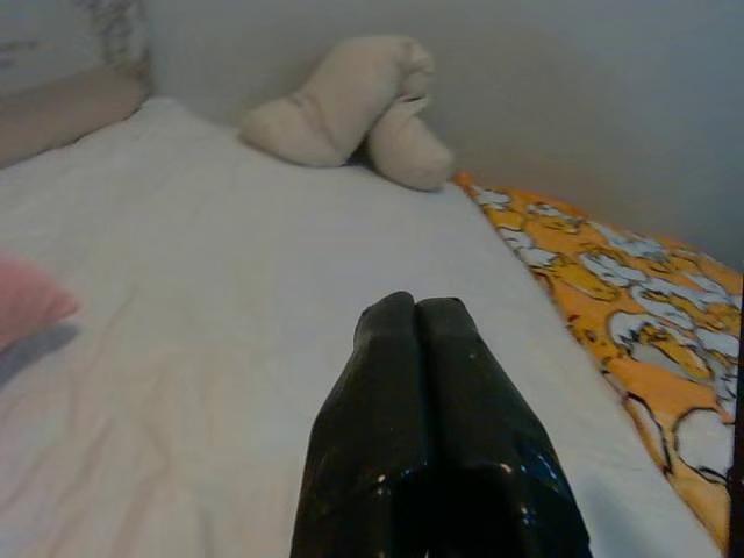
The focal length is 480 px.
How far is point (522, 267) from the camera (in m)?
0.843
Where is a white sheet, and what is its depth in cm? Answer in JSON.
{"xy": [226, 266], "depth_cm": 57.0}
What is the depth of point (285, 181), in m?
0.871
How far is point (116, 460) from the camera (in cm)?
31.2
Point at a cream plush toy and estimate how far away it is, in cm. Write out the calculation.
Location: (367, 92)
Opposite edges: (342, 165), (369, 37)
Apparent size = √((369 - 342)² + (165 - 37)²) = 131 px
Physical size ≈ 27.4 cm
Depth = focal length × physical size / apparent size = 480 × 27.4 / 131 = 100.4 cm
